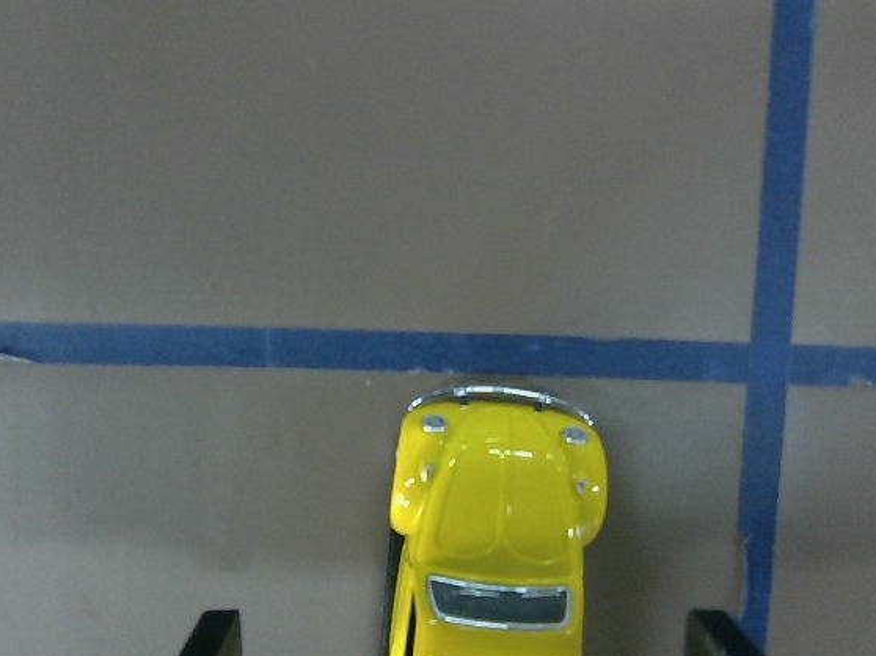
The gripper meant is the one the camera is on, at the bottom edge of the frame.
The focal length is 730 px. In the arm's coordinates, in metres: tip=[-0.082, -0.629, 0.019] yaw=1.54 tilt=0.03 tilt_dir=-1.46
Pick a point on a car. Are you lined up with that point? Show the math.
Car: at (500, 474)
Spot straight below the gripper: (457, 627)
Offset right in the image ≈ 0.009 m
Offset up in the image ≈ 0.035 m
Image right, in the arm's axes = (cos(yaw), sin(yaw)) = (cos(1.54), sin(1.54)) = (0.031, 1.000)
Image up, in the arm's axes = (-sin(yaw), cos(yaw)) = (-1.000, 0.031)
Move = offset right × image right + offset up × image up = 0.009 × (0.031, 1.000) + 0.035 × (-1.000, 0.031) = (-0.035, 0.010) m
New position = tip + move = (-0.082, -0.629) + (-0.035, 0.010) = (-0.117, -0.619) m
Length of the move = √((-0.035)² + 0.010²) = 0.036 m
Lined up (within 0.02 m)? 0.036 ≥ 0.02, so no
